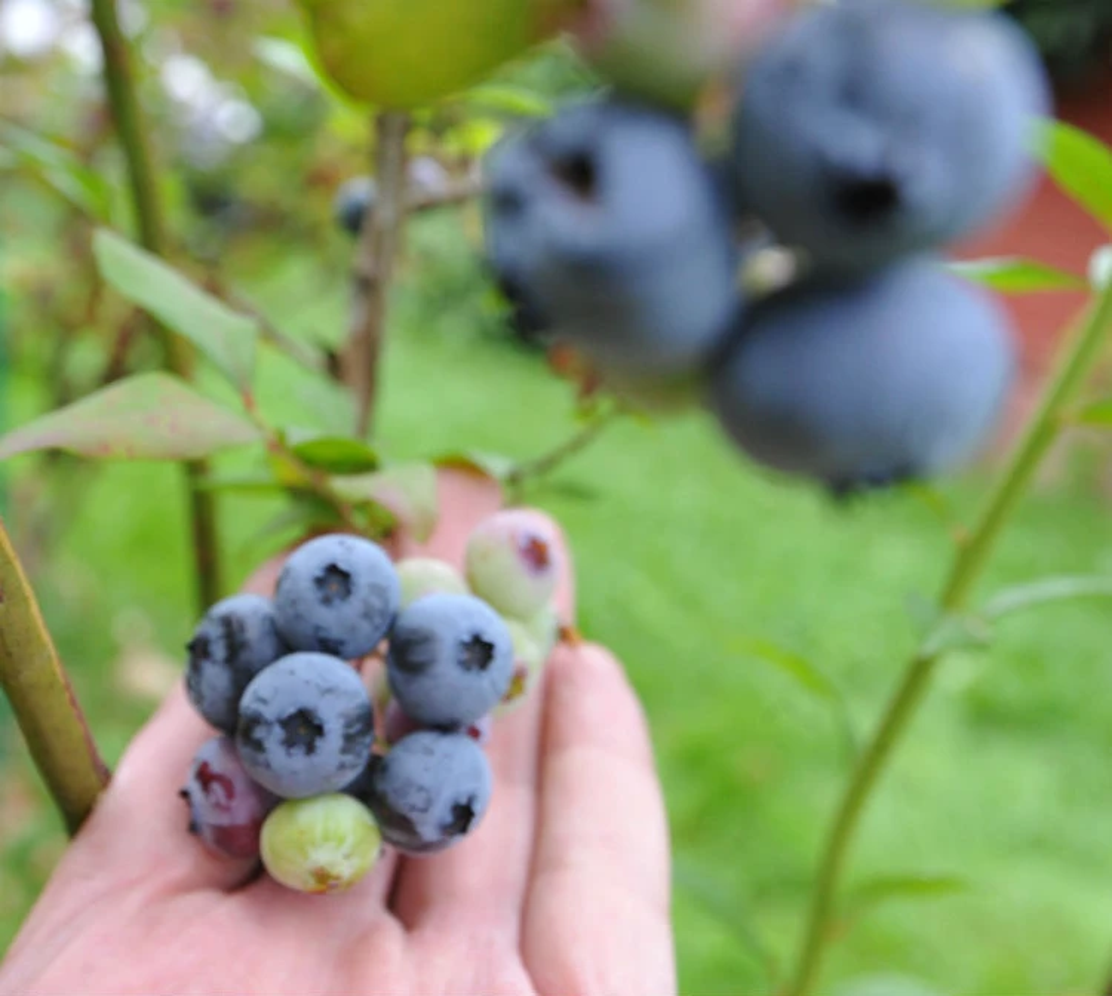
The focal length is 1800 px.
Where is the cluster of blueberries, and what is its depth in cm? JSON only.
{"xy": [353, 726], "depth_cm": 22.2}
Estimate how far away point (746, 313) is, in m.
0.172
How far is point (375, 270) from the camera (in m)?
0.287
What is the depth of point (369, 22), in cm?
15.1
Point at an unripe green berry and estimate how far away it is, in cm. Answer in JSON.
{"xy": [320, 844], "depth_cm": 22.3}
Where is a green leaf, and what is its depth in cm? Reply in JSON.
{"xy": [180, 306], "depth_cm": 23.3}
